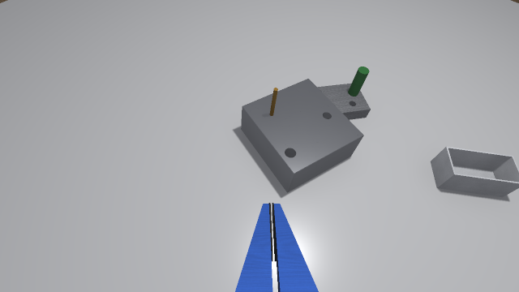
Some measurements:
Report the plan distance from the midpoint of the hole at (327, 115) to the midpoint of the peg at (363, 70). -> 10 cm.
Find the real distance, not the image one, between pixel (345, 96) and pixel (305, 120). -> 11 cm.
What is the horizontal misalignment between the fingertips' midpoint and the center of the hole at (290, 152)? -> 13 cm.
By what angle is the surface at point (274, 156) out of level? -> 89 degrees.
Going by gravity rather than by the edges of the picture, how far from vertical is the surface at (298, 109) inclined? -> 90 degrees.
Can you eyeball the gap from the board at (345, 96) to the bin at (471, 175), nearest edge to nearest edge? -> 11 cm.
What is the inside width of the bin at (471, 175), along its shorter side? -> 4 cm.
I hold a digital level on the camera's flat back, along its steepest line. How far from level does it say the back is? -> 34 degrees.
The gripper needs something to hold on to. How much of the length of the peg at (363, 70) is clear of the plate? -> 5 cm.
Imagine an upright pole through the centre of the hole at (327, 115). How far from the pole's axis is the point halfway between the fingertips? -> 21 cm.
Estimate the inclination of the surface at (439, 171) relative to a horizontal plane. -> 90 degrees.
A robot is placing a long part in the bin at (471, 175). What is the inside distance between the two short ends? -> 9 cm.
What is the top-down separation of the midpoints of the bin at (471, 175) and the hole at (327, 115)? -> 21 cm.
